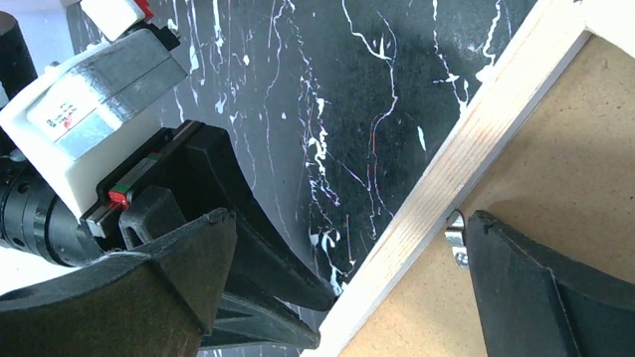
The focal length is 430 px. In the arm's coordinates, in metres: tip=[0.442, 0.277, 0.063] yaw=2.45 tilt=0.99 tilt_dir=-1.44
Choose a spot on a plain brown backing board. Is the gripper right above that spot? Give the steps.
Plain brown backing board: pixel (625, 178)
Where the gripper would land: (406, 198)
Gap right in the picture ~ 0.072 m
Gap up in the picture ~ 0.022 m
Picture right, in the arm's axes = (cos(yaw), sin(yaw)) = (cos(2.45), sin(2.45)) = (-0.770, 0.638)
Picture up, in the arm's axes = (-sin(yaw), cos(yaw)) = (-0.638, -0.770)
Move = gap right * picture right + gap up * picture up = 0.072 * (-0.770, 0.638) + 0.022 * (-0.638, -0.770) = (-0.069, 0.029) m
Goal = tip + move = (0.442, 0.277) + (-0.069, 0.029) = (0.373, 0.306) m
Distance to move = sqrt((-0.069)**2 + 0.029**2) = 0.075 m
Lined up (within 0.02 m)? 0.075 >= 0.02, so no
